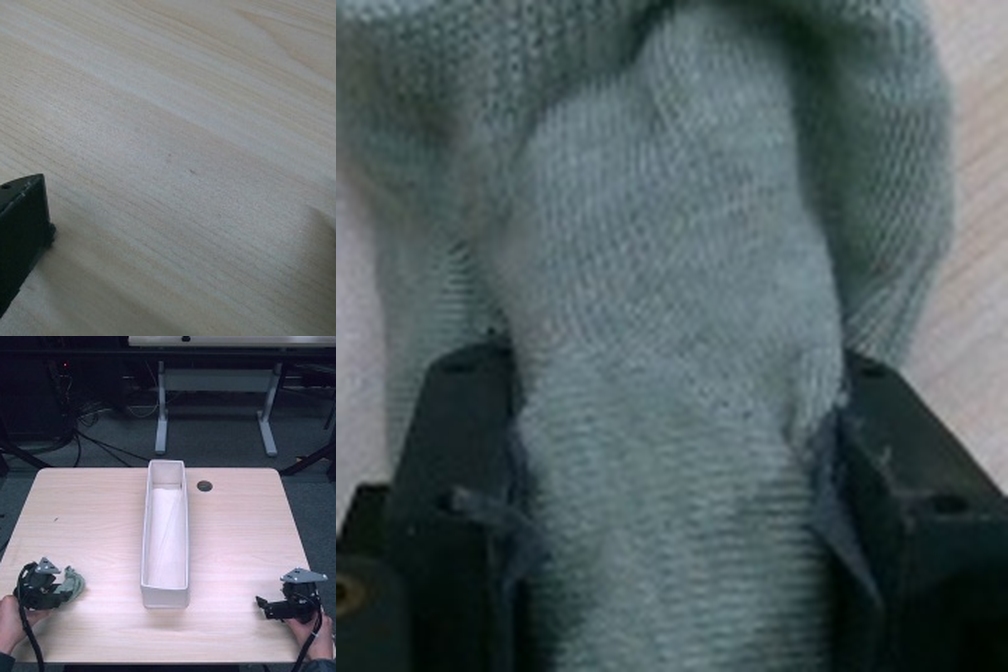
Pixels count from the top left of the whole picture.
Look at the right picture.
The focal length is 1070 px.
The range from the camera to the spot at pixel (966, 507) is 79 millimeters.
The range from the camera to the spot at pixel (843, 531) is 88 millimeters.
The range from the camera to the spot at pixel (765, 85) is 98 millimeters.
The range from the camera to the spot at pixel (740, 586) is 86 millimeters.
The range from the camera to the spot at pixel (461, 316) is 108 millimeters.
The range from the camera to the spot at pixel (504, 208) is 101 millimeters.
